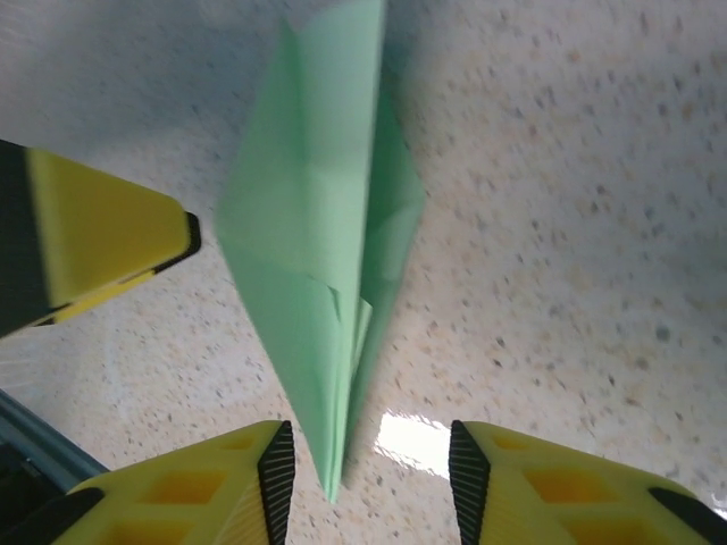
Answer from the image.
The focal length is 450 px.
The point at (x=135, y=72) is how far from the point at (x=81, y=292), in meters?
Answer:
0.267m
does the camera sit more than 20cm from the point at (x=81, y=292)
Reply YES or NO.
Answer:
NO
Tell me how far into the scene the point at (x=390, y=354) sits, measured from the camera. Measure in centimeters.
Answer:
17.8cm
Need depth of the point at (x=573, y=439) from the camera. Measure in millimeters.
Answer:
138mm
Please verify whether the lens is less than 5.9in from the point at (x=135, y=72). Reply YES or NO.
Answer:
NO
